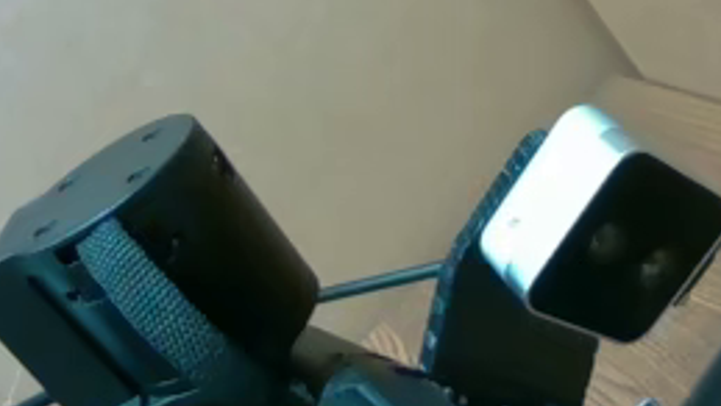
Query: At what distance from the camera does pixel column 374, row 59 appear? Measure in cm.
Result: 94.3
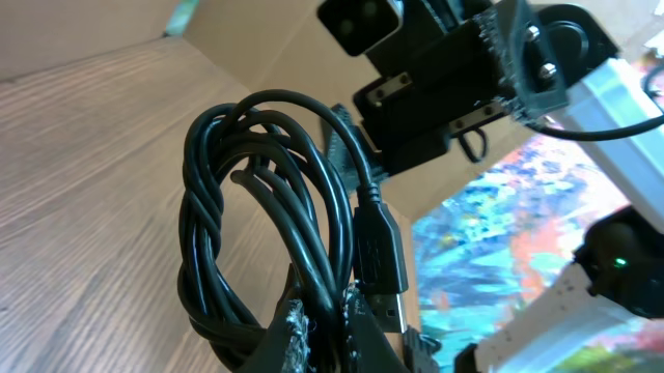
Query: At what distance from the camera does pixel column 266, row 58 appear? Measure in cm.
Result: 82.0
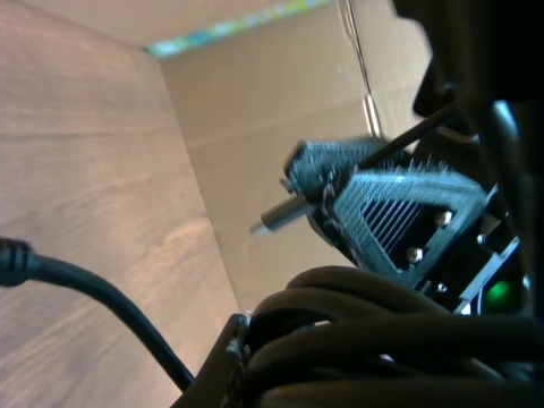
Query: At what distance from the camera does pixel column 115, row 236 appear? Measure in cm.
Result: 54.6
